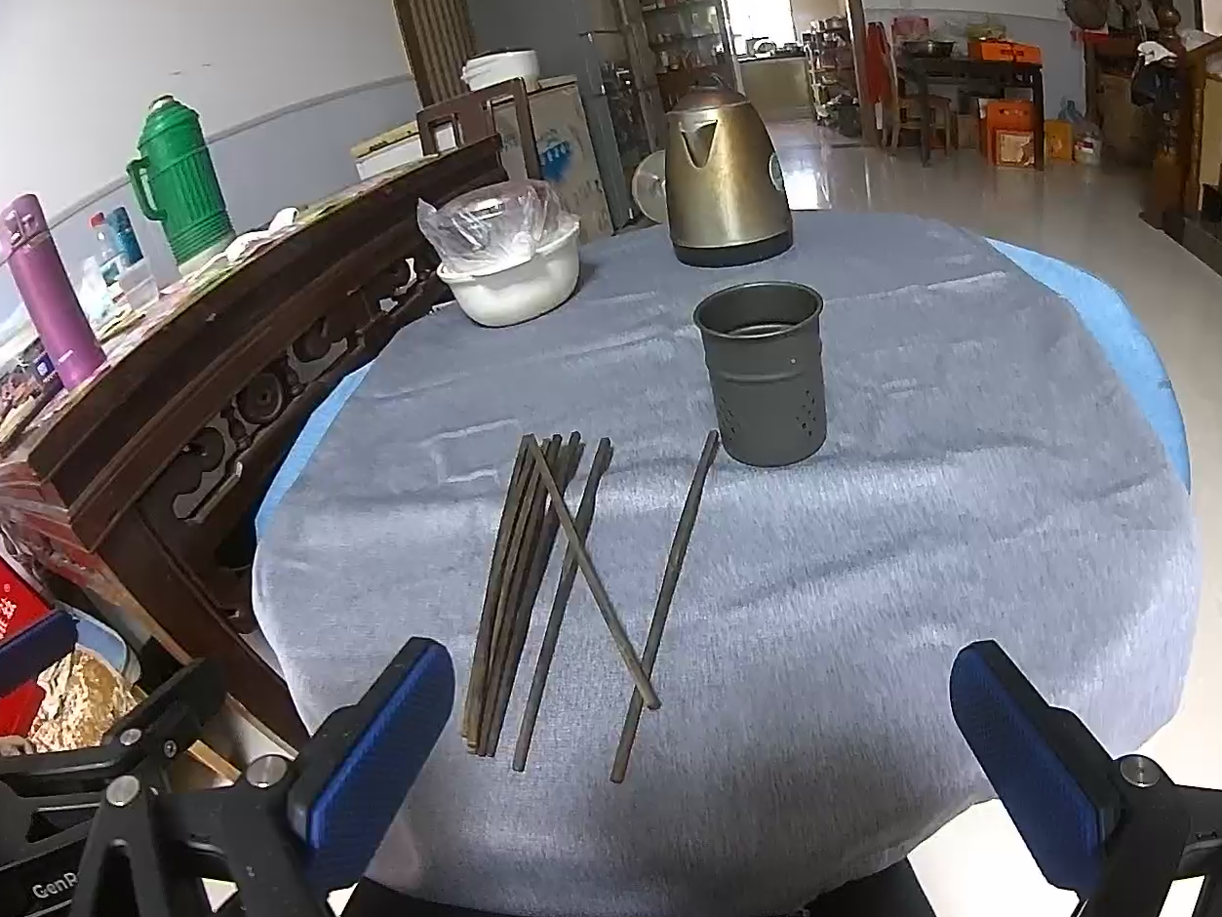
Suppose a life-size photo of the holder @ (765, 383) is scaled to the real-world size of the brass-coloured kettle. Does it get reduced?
no
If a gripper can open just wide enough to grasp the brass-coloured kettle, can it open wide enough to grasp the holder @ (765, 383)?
yes
